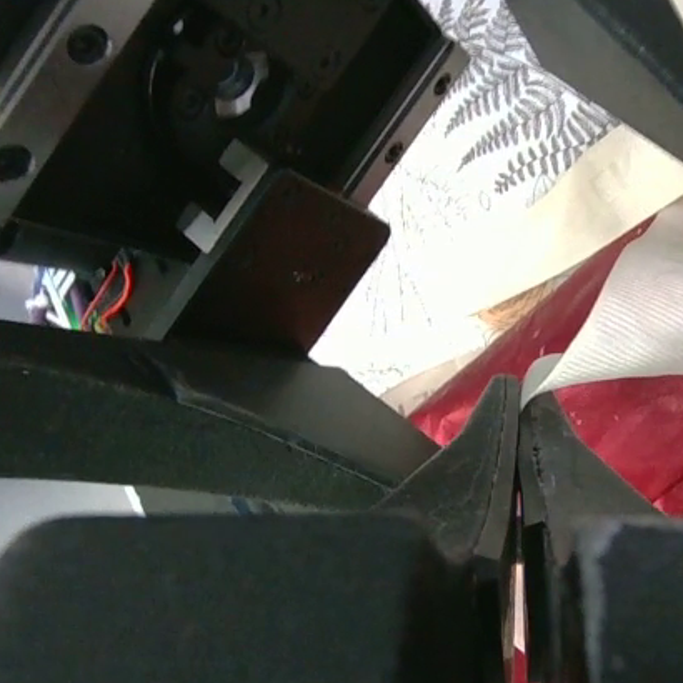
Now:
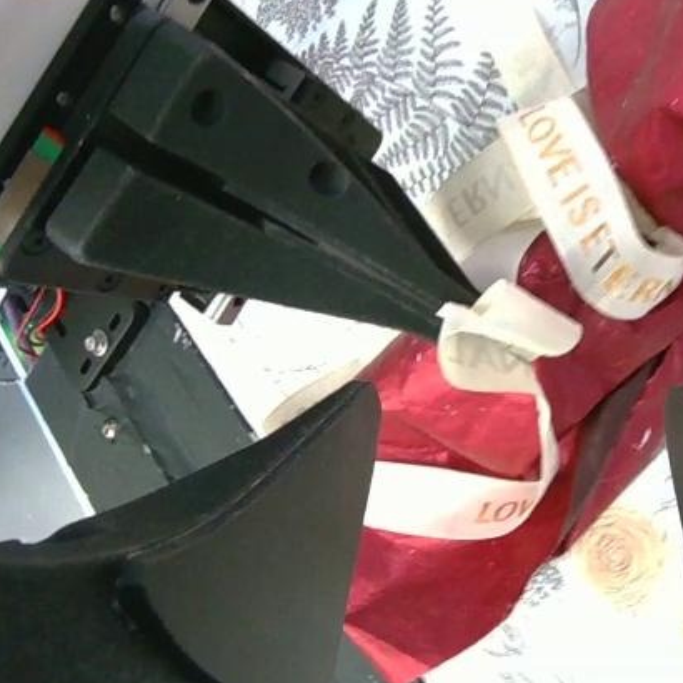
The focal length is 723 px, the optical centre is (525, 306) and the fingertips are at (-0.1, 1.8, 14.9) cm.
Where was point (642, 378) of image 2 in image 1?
out of view
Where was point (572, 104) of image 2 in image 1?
out of view
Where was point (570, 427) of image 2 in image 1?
out of view
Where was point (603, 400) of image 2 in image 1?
out of view
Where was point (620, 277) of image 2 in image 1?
out of view
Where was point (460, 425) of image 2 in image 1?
[588, 436]
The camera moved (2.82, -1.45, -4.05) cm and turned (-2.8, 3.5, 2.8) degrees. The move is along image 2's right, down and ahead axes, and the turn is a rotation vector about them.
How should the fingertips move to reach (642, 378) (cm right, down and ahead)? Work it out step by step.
Same point in image 1: out of view, so can't triangulate
Estimated depth ≈ 23.1 cm
Right of the camera = (x − centre x) × depth ÷ focal length = (642 − 525) × 23.1 ÷ 723 = 3.7 cm
Down from the camera = (y − centre y) × depth ÷ focal length = (378 − 306) × 23.1 ÷ 723 = 2.3 cm
From the fingertips = (right, down, depth) − fingertips = (3.7, 2.3, 23.1) − (-0.1, 1.8, 14.9) = (3.8, 0.5, 8.2) cm
Would closing now pinch that exact spot? no
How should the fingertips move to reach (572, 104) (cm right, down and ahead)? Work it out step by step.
Same point in image 1: out of view, so can't triangulate
Estimated depth ≈ 22.0 cm
Right of the camera = (x − centre x) × depth ÷ focal length = (572 − 525) × 22.0 ÷ 723 = 1.4 cm
Down from the camera = (y − centre y) × depth ÷ focal length = (104 − 306) × 22.0 ÷ 723 = -6.1 cm
From the fingertips = (right, down, depth) − fingertips = (1.4, -6.1, 22.0) − (-0.1, 1.8, 14.9) = (1.5, -7.9, 7.1) cm
Would closing now pinch that exact spot? no
